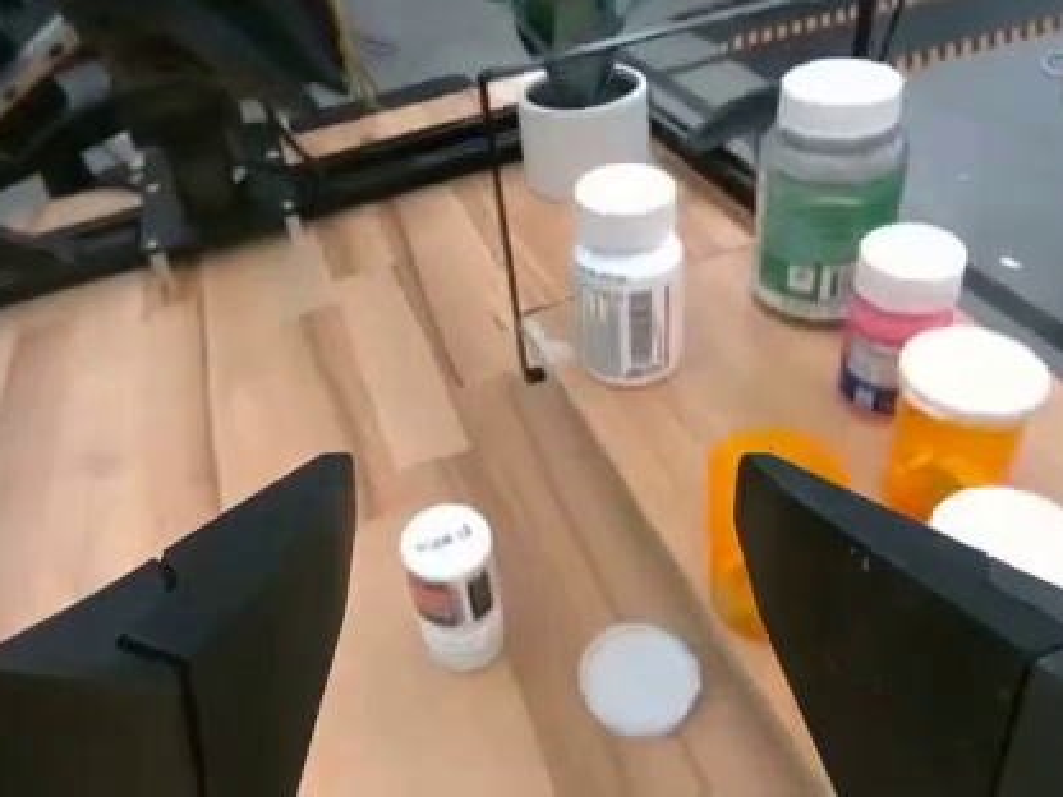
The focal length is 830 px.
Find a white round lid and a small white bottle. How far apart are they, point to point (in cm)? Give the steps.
White round lid: at (640, 665), depth ≈ 32.6 cm
Small white bottle: at (627, 246), depth ≈ 34.7 cm
Difference across the image ≈ 16.9 cm
Depth difference = 34.7 - 32.6 = 2.1 cm
Total distance = √(difference across the image² + depth difference²) = √(16.9² + 2.1²) = 17.0 cm
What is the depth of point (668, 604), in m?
0.347
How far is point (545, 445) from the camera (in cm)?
43.0
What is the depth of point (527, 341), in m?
0.448
